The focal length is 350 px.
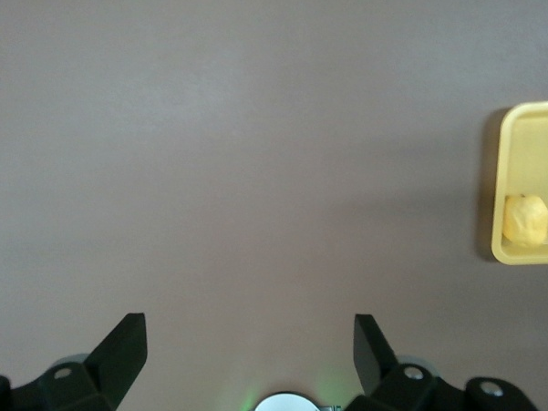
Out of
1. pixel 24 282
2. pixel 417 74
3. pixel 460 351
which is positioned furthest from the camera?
pixel 24 282

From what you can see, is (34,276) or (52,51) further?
(34,276)

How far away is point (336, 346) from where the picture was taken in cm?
67.9

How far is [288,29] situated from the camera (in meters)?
0.556

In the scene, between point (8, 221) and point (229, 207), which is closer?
point (229, 207)

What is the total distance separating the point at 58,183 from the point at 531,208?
31.87 inches

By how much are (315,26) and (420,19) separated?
0.160 m

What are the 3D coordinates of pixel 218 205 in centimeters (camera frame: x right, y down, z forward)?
(-10.0, 0.0, 63.3)

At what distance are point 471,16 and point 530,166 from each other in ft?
0.841

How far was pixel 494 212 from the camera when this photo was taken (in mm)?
580

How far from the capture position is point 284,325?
2.225 feet

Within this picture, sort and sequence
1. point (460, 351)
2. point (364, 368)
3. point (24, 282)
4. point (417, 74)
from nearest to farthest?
point (364, 368)
point (417, 74)
point (460, 351)
point (24, 282)

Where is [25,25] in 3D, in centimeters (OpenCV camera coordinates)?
(-41.4, -30.0, 58.3)

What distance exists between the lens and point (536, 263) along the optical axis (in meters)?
0.598

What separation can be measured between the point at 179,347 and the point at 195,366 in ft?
0.175

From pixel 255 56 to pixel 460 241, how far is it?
0.469 m

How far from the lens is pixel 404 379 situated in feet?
0.336

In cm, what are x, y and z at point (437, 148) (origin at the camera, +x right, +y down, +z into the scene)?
(26.8, -9.3, 58.0)

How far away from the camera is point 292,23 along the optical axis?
0.553 meters

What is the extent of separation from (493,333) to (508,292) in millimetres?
82

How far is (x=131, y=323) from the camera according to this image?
14.0 cm

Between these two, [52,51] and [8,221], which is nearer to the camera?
[52,51]

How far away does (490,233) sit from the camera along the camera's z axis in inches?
23.86
